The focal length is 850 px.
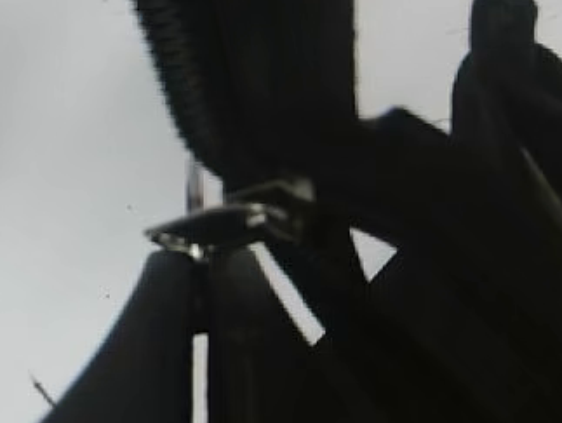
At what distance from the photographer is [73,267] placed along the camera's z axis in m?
0.323

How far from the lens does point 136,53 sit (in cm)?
34.1

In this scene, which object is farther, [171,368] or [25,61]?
[25,61]

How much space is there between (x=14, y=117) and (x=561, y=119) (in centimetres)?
26.7

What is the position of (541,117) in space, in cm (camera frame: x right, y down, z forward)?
(3.8, -1.4, 12.9)

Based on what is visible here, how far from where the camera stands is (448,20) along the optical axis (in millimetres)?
316

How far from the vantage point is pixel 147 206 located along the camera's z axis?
323mm

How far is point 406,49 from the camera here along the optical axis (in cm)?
31.7

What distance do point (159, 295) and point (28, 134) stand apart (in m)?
0.260

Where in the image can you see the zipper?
[235,220]

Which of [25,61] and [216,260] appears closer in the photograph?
[216,260]

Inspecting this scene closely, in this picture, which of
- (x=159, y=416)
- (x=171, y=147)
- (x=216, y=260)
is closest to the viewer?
(x=159, y=416)

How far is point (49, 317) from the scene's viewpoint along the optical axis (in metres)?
0.320

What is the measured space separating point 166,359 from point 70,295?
242 millimetres

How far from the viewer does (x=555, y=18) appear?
30.8cm

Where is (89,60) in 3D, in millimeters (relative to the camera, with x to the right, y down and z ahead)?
(-79, -62, 344)

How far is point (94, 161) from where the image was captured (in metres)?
0.332

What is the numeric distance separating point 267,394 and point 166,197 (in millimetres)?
242
